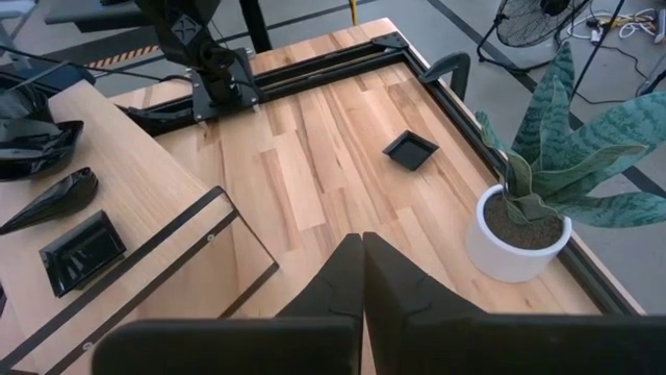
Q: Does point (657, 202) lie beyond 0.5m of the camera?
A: No.
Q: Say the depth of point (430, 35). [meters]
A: 2.249m.
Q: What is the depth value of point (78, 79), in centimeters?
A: 53.9cm.
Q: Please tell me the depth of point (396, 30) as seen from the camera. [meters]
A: 0.744m.
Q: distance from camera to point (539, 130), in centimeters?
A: 30.3cm.
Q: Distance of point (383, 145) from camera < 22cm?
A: No.
